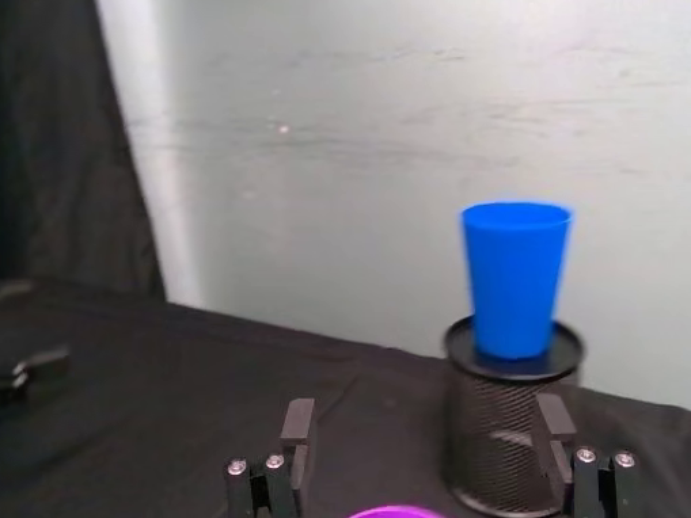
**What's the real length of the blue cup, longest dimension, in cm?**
It's 9.7 cm long.

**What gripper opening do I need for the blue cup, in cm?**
It's about 4.9 cm across.

